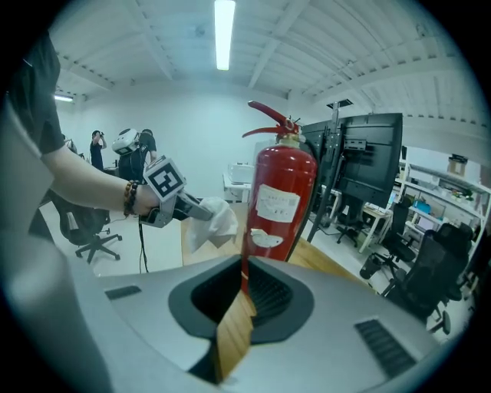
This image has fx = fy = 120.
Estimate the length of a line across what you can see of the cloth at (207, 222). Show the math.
Real span ~ 14.2 cm
Edges: (187, 227), (236, 217)
Span in the image = sqrt((236 - 187)**2 + (227 - 217)**2) = 50 px
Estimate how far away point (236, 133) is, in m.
2.196
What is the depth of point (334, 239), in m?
1.764
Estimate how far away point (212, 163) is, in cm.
230.6
